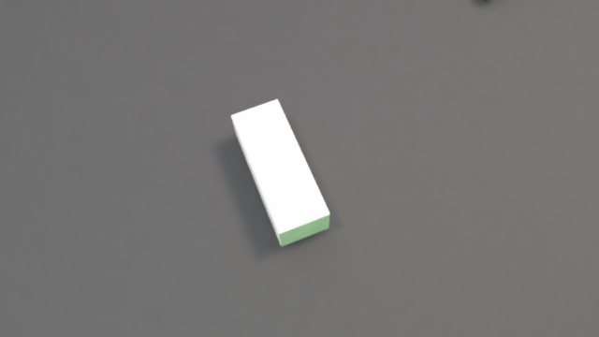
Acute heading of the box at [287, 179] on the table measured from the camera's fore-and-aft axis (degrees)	19 deg
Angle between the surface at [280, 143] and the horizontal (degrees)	0 deg
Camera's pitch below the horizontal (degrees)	64 deg
